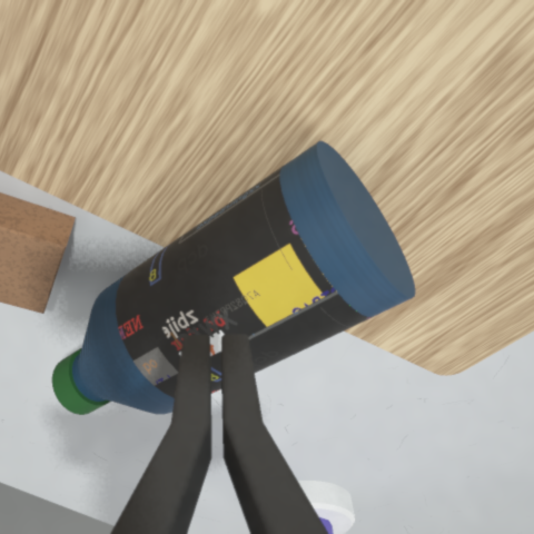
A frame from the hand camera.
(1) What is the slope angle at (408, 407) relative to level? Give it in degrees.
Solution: 0 degrees
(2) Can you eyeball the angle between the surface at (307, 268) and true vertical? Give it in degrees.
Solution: 58 degrees
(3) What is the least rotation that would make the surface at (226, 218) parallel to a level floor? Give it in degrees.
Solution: 87 degrees
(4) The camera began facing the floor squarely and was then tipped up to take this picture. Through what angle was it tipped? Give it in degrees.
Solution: 44 degrees
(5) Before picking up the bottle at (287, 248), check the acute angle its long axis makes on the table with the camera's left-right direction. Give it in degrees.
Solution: 37 degrees
